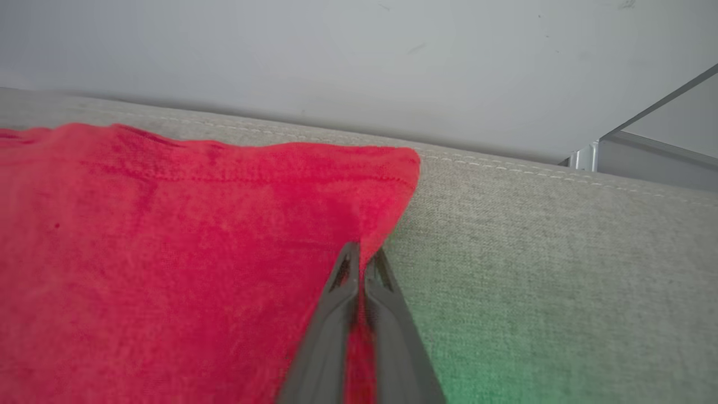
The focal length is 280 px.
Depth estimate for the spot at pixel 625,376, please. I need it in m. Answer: approx. 0.096 metres
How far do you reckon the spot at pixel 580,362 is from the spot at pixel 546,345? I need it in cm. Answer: approx. 1.4 centimetres
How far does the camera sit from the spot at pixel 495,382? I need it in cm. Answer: approx. 9.3 centimetres
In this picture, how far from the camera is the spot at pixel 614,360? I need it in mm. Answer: approx. 96 millimetres
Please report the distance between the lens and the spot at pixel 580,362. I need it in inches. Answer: approx. 3.8 inches
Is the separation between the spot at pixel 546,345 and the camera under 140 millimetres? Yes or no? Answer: yes
